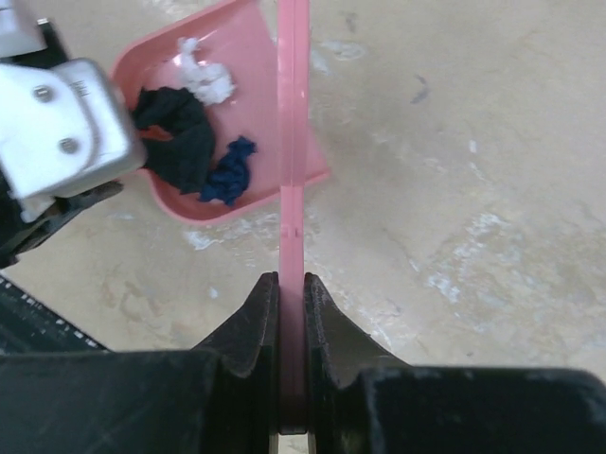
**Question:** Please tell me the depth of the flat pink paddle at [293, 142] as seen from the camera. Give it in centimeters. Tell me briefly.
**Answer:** Approximately 13.3cm.

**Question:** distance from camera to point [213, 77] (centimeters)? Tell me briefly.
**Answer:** Approximately 30.7cm.

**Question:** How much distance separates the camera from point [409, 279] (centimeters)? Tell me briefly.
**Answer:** 32.7cm, roughly.

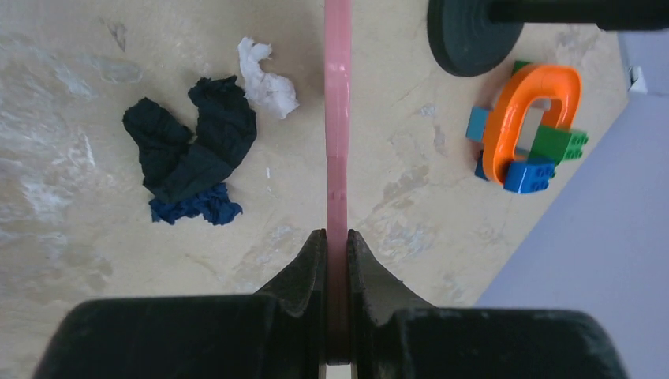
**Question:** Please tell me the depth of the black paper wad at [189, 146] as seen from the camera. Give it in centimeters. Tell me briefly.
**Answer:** Approximately 22.0cm.

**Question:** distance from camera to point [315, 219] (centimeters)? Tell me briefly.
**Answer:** Approximately 30.9cm.

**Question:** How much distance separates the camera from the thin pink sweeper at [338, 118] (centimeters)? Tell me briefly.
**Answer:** 13.1cm, roughly.

